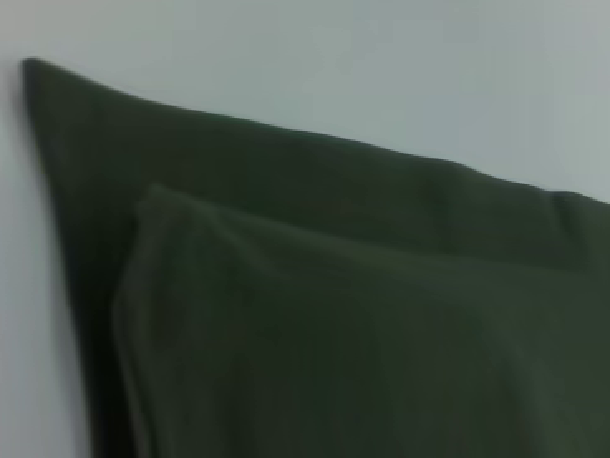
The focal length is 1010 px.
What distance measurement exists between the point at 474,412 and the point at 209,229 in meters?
0.113

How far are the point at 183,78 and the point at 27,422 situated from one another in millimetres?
154

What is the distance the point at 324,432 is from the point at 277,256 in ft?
0.202

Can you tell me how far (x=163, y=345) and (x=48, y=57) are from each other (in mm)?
109

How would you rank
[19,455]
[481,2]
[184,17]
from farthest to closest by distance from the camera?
[481,2], [184,17], [19,455]

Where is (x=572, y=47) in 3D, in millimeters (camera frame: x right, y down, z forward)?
(143, -97, 564)

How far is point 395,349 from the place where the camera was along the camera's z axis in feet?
1.119

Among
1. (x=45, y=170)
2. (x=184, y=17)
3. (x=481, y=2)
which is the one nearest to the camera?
(x=45, y=170)

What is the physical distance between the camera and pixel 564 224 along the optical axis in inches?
18.11

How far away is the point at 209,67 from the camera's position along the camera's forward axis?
37.8cm

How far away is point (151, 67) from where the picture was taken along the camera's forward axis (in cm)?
36.0

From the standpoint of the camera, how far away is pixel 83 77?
0.335 m

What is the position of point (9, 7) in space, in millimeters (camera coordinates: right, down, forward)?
(-98, -73, 335)

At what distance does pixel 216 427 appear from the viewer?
0.285m

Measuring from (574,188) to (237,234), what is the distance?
21.6cm

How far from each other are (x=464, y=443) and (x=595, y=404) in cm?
8.6

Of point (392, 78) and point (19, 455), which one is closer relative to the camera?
point (19, 455)

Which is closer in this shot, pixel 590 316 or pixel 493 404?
pixel 493 404

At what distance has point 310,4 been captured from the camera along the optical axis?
44.0 centimetres

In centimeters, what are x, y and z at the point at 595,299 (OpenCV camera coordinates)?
(12.3, 3.0, 44.1)

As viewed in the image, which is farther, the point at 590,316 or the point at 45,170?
the point at 590,316

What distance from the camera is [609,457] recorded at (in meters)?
0.386

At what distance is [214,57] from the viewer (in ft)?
1.257
